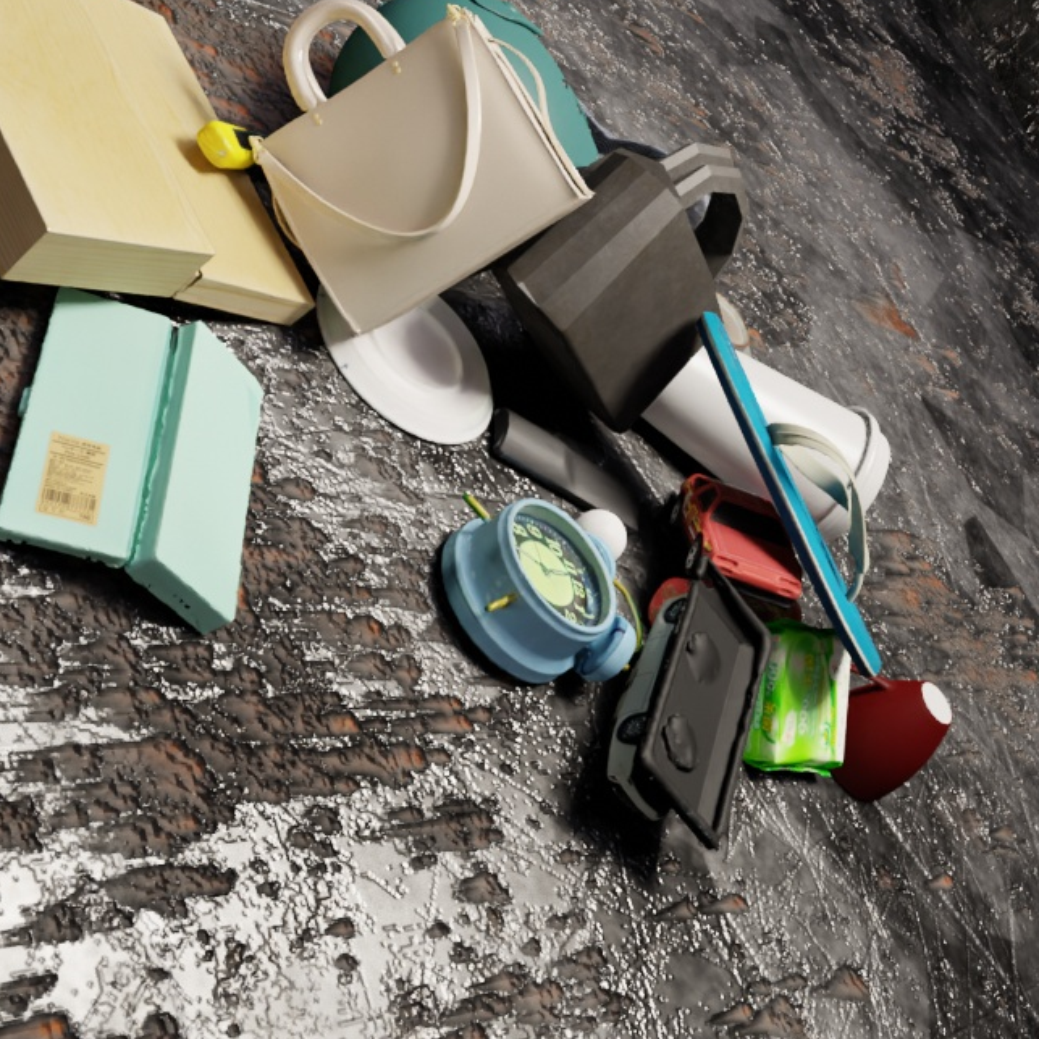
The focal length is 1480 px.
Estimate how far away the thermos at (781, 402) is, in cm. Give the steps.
Edges: (669, 383), (879, 495)
Physical span parallel to the image plane ≈ 20.1 cm
Span in pixels = √((879 − 669)² + (495 − 383)²) = 238 px
Depth = focal length × physical span / span in pixels = 1480 × 20.1 / 238 = 125.0 cm
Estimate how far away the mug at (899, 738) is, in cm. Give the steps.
Edges: (881, 675), (881, 798)
Physical span parallel to the image plane ≈ 9.7 cm
Span in pixels = 798 − 675 = 123 px
Depth = focal length × physical span / span in pixels = 1480 × 9.7 / 123 = 116.7 cm
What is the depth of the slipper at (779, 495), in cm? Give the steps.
Edges: (701, 316), (874, 679)
Physical span parallel to the image plane ≈ 29.7 cm
Span in pixels = √((874 − 701)² + (679 − 316)²) = 402 px
Depth = focal length × physical span / span in pixels = 1480 × 29.7 / 402 = 109.3 cm
